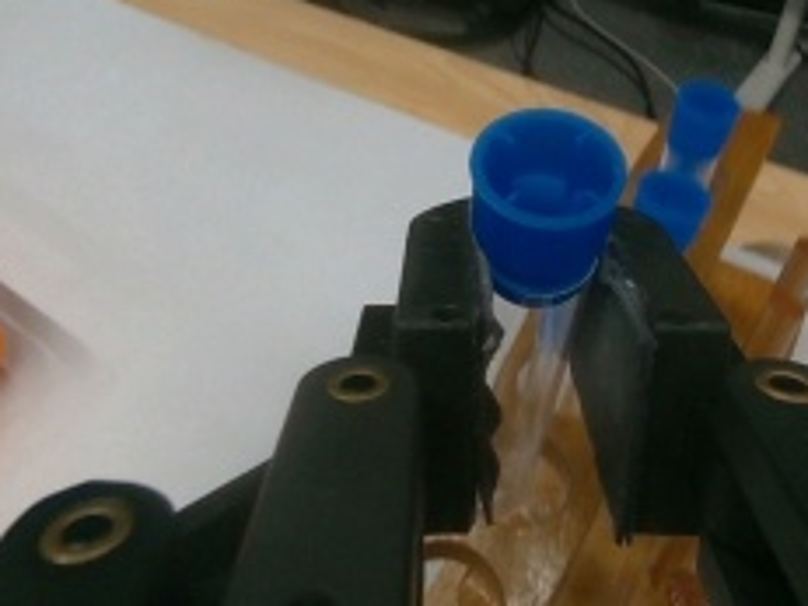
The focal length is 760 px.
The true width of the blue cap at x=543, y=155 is 0.013m.
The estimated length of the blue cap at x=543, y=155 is 0.020m.
